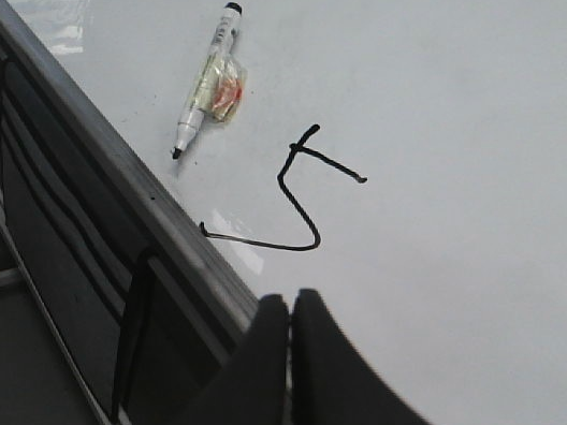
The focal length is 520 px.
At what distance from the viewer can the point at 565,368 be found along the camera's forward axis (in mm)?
252

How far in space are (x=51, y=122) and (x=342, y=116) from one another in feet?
1.085

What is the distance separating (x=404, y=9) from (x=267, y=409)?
35.2cm

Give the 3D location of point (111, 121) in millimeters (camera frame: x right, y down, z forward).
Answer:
(-142, -75, 436)

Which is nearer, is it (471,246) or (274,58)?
(471,246)

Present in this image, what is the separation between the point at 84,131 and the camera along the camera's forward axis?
443 mm

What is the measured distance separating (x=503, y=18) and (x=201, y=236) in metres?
0.244

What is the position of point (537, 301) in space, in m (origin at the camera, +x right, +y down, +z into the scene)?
(0.128, 0.045, 0.266)

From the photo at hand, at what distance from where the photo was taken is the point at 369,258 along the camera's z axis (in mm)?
309

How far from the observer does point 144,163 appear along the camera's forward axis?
0.404 m

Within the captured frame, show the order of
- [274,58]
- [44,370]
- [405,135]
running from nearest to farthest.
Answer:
[405,135] → [274,58] → [44,370]

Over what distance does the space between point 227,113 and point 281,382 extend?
12.96 inches

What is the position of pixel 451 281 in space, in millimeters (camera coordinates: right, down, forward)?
(91, 37, 286)

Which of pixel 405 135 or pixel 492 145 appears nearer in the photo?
pixel 492 145

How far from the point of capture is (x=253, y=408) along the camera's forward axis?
72mm

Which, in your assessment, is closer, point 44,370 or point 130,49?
point 130,49

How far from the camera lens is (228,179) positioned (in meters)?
0.369

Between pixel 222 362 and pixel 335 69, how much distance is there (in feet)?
0.736

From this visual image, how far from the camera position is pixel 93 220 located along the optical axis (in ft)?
1.705

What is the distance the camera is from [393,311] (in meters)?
0.294

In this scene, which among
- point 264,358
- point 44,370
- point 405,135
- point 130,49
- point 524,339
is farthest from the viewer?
point 44,370

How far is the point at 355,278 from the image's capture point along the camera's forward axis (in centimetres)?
30.9

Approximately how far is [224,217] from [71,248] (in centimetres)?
33.4
